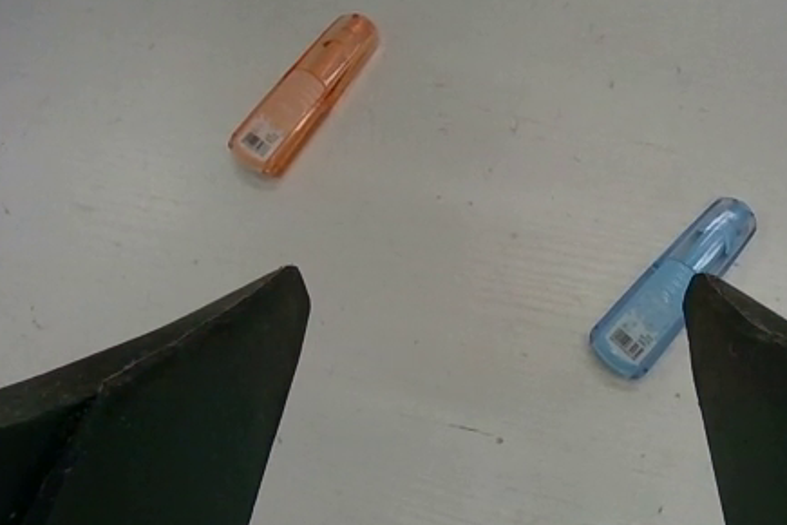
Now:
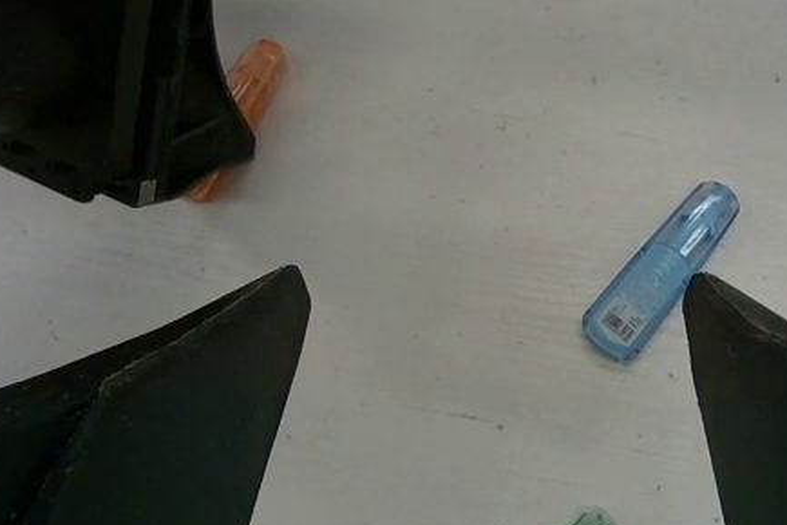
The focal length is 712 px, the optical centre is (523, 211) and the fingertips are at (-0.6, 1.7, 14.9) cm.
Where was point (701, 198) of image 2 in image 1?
[717, 213]
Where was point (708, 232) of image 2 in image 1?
[723, 250]
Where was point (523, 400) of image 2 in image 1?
[525, 414]
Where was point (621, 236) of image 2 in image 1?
[633, 249]
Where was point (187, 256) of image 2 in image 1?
[179, 247]
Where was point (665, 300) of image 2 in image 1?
[676, 319]
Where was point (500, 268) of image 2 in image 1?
[506, 276]
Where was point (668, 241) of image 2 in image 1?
[682, 258]
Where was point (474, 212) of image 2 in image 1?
[482, 217]
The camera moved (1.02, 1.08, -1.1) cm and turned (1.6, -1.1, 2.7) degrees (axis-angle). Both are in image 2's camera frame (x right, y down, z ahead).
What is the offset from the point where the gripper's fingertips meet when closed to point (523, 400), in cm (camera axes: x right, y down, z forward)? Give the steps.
Match in image 1: (525, 414)
Lens distortion: small
Corrected for the turn = (525, 414) rotated by (-1.6, 1.1, -2.7) degrees = (549, 435)
Disparity in y = 435 - 400 = 35 px
Pixels from centre = 435 - 211 = 224 px
Depth = (focal length · move down - pixels from centre · move ahead) / disparity = (712 · 1.08 - 224 · (-1.1)) / 35 = (768.96 - (-246.4)) / 35 = 1015.36 / 35 = 29.0 cm
Right of the camera = (x - centre x) · depth / focal length = (523 - 523) · 29.0 / 712 = 0.0 cm
Down from the camera = (y - centre y) · depth / focal length = (400 - 211) · 29.0 / 712 = 7.7 cm
Offset = (right, down, depth) - fingertips = (0.0, 7.7, 29.0) - (-0.6, 1.7, 14.9) = (0.6, 6.0, 14.1) cm
Between the fingers? no
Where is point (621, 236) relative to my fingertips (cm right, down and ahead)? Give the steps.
Match in image 1: (633, 249)
Lens distortion: small
Corrected for the turn = (633, 249) rotated by (-1.6, 1.1, -2.7) degrees = (649, 264)
Disparity in x = 649 - 621 = 28 px
Pixels from centre = 649 - 523 = 126 px
Depth = (focal length · move right - pixels from centre · move ahead) / disparity = (712 · 1.02 - 126 · (-1.1)) / 28 = (726.24 - (-138.6)) / 28 = 864.84 / 28 = 30.9 cm
Right of the camera = (x - centre x) · depth / focal length = (621 - 523) · 30.9 / 712 = 4.3 cm
Down from the camera = (y - centre y) · depth / focal length = (236 - 211) · 30.9 / 712 = 1.1 cm
Offset = (right, down, depth) - fingertips = (4.3, 1.1, 30.9) - (-0.6, 1.7, 14.9) = (4.9, -0.6, 16.0) cm
Between the fingers? no
